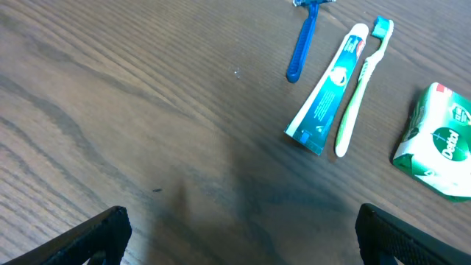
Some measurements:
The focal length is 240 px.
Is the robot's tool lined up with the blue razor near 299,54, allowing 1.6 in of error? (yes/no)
No
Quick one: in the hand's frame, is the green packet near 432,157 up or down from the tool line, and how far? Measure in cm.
Down by 2.0 cm
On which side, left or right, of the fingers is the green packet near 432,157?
Right
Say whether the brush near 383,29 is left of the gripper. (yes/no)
No
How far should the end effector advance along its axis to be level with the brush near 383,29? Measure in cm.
20.5 cm
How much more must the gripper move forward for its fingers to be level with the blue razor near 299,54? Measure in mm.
165 mm
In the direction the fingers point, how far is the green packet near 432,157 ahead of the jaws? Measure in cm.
7.8 cm
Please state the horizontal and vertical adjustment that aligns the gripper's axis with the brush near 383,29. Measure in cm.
Right by 15.6 cm / up by 6.0 cm
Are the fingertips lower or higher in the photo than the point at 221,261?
Higher
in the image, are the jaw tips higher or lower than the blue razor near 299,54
Lower
